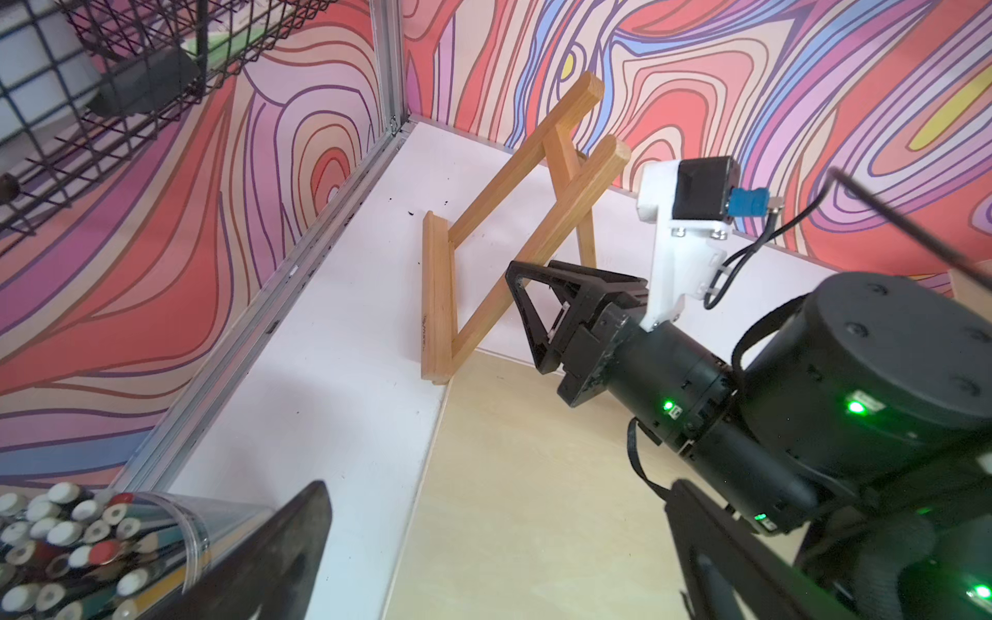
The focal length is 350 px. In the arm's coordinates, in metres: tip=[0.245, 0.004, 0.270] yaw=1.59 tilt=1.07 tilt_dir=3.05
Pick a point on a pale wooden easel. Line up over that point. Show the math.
Pale wooden easel: pixel (580, 182)
Where the gripper would land: (437, 535)
Error right in the image ≈ 0.064 m
Error up in the image ≈ 0.183 m
Image right, in the arm's axes = (cos(yaw), sin(yaw)) = (cos(1.59), sin(1.59)) = (-0.019, 1.000)
Image up, in the arm's axes = (-sin(yaw), cos(yaw)) = (-1.000, -0.019)
Move = error right * image right + error up * image up = 0.064 * (-0.019, 1.000) + 0.183 * (-1.000, -0.019) = (-0.184, 0.061) m
Target = tip + move = (0.245, 0.004) + (-0.184, 0.061) = (0.061, 0.065) m
Length of the move = sqrt((-0.184)^2 + 0.061^2) = 0.194 m
Lined up before the move (within 0.02 m)? 0.194 >= 0.02, so no
